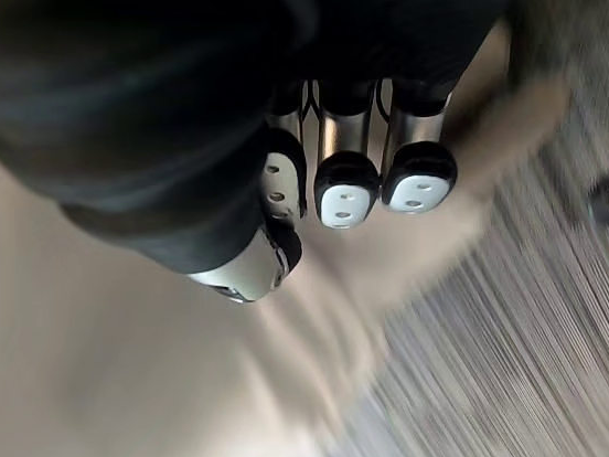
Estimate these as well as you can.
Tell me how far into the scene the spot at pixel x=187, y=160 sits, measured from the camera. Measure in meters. 0.066 meters
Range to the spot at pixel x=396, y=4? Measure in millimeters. 70 millimeters
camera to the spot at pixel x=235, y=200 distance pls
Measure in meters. 0.081 meters
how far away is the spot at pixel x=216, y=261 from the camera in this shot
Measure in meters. 0.094 meters
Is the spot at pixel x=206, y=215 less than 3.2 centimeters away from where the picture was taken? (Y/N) N
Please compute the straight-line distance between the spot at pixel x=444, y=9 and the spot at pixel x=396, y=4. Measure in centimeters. 1.0 centimeters
